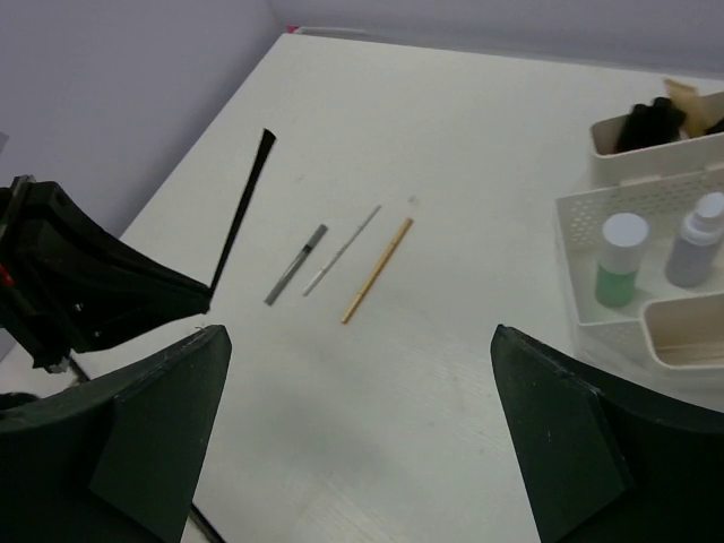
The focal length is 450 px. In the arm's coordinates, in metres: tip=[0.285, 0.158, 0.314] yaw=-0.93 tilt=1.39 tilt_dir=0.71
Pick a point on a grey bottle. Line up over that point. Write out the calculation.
Grey bottle: at (692, 243)
Where the gripper would land: (491, 453)
Gap right in the image ≈ 0.184 m
Gap up in the image ≈ 0.135 m
Image right, in the arm's axes = (cos(yaw), sin(yaw)) = (cos(-0.93), sin(-0.93)) = (0.598, -0.802)
Image up, in the arm's axes = (-sin(yaw), cos(yaw)) = (0.802, 0.598)
Move = gap right × image right + gap up × image up = 0.184 × (0.598, -0.802) + 0.135 × (0.802, 0.598) = (0.218, -0.067) m
New position = tip + move = (0.285, 0.158) + (0.218, -0.067) = (0.503, 0.091) m
Distance to move = √(0.218² + (-0.067)²) = 0.228 m
Lined up before the move (within 0.02 m)? 0.228 ≥ 0.02, so no
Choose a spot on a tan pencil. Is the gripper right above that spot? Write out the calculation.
Tan pencil: at (377, 269)
Where the gripper would land: (491, 453)
Gap right in the image ≈ -0.104 m
Gap up in the image ≈ 0.211 m
Image right, in the arm's axes = (cos(yaw), sin(yaw)) = (cos(-0.93), sin(-0.93)) = (0.598, -0.802)
Image up, in the arm's axes = (-sin(yaw), cos(yaw)) = (0.802, 0.598)
Move = gap right × image right + gap up × image up = -0.104 × (0.598, -0.802) + 0.211 × (0.802, 0.598) = (0.107, 0.210) m
New position = tip + move = (0.285, 0.158) + (0.107, 0.210) = (0.392, 0.368) m
Distance to move = √(0.107² + 0.210²) = 0.236 m
Lined up (within 0.02 m)? 0.236 ≥ 0.02, so no
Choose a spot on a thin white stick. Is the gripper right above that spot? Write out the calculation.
Thin white stick: at (342, 249)
Where the gripper would land: (491, 453)
Gap right in the image ≈ -0.152 m
Gap up in the image ≈ 0.252 m
Image right, in the arm's axes = (cos(yaw), sin(yaw)) = (cos(-0.93), sin(-0.93)) = (0.598, -0.802)
Image up, in the arm's axes = (-sin(yaw), cos(yaw)) = (0.802, 0.598)
Move = gap right × image right + gap up × image up = -0.152 × (0.598, -0.802) + 0.252 × (0.802, 0.598) = (0.111, 0.273) m
New position = tip + move = (0.285, 0.158) + (0.111, 0.273) = (0.396, 0.431) m
Distance to move = √(0.111² + 0.273²) = 0.295 m
Lined up (within 0.02 m)? 0.295 ≥ 0.02, so no
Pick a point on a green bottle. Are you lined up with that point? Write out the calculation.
Green bottle: at (618, 272)
Where the gripper would land: (491, 453)
Gap right in the image ≈ 0.127 m
Gap up in the image ≈ 0.119 m
Image right, in the arm's axes = (cos(yaw), sin(yaw)) = (cos(-0.93), sin(-0.93)) = (0.598, -0.802)
Image up, in the arm's axes = (-sin(yaw), cos(yaw)) = (0.802, 0.598)
Move = gap right × image right + gap up × image up = 0.127 × (0.598, -0.802) + 0.119 × (0.802, 0.598) = (0.171, -0.031) m
New position = tip + move = (0.285, 0.158) + (0.171, -0.031) = (0.456, 0.127) m
Distance to move = √(0.171² + (-0.031)²) = 0.174 m
Lined up (within 0.02 m)? 0.174 ≥ 0.02, so no
